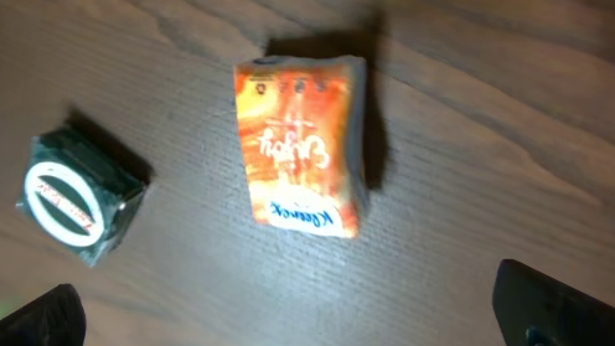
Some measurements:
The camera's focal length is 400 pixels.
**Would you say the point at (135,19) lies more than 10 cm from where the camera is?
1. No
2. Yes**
2

